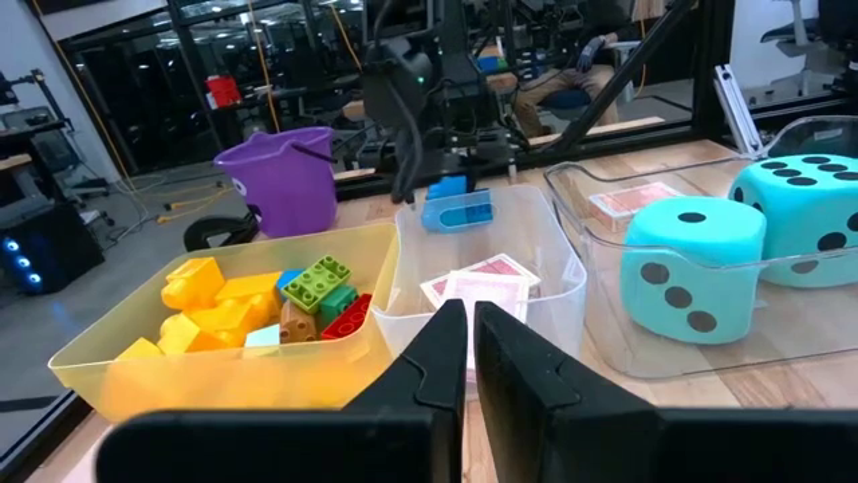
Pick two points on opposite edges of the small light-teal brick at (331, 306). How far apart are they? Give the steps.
Real size: about 4.0 cm
Edges: (319, 319), (351, 288)
Size in pixels = sqrt((351 - 319)^2 + (319 - 288)^2) = 45 px
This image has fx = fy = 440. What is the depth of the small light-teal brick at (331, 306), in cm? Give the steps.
Distance = focal length * real size / size in pixels = 440 * 4.0 / 45 = 39.1 cm
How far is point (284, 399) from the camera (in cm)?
31.7
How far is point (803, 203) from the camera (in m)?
0.305
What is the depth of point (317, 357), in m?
0.295
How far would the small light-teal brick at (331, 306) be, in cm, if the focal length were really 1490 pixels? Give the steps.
Distance = focal length * real size / size in pixels = 1490 * 4.0 / 45 = 132.4 cm
